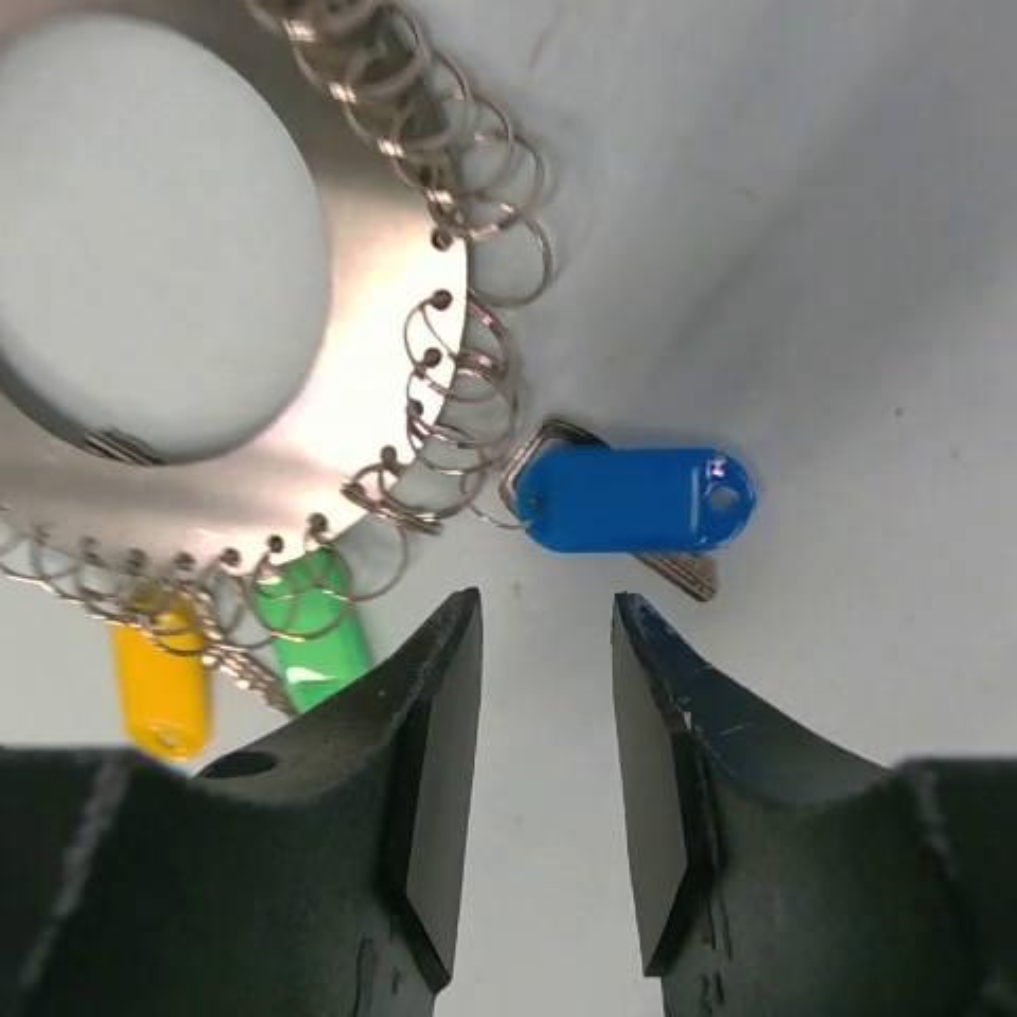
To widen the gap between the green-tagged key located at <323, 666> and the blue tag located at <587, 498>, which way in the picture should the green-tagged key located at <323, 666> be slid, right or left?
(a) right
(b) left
b
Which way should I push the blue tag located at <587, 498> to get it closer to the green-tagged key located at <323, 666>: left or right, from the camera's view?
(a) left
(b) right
a
